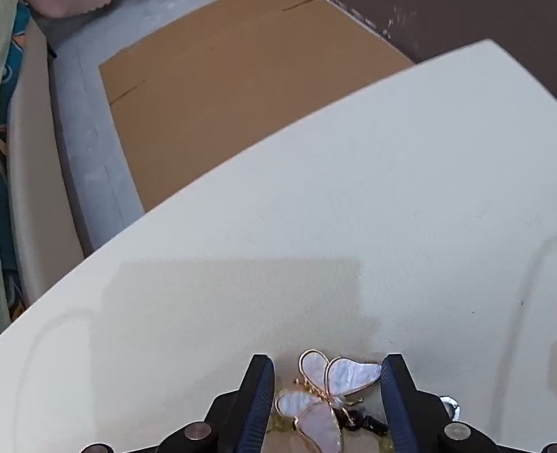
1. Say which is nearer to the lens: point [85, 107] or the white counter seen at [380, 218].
the white counter seen at [380, 218]
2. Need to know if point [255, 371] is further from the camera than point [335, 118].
no
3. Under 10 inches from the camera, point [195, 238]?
yes
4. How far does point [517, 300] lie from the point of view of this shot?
4.5 inches
